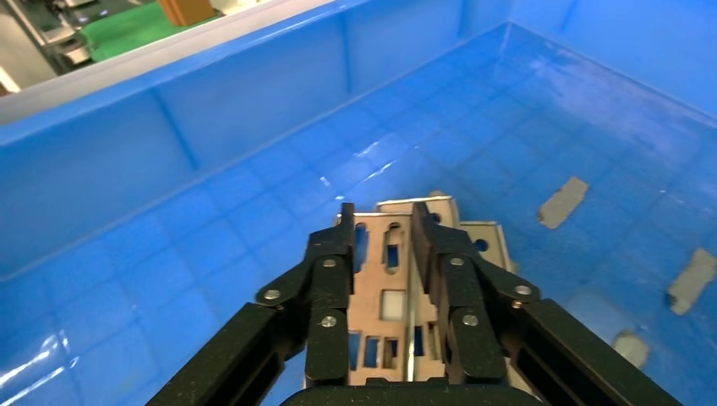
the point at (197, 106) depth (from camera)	20cm
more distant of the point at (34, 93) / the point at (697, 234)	the point at (34, 93)
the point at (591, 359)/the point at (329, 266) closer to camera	the point at (591, 359)
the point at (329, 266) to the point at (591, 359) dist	7cm
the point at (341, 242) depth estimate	13cm
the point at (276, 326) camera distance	10cm
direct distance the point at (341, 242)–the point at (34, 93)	30cm
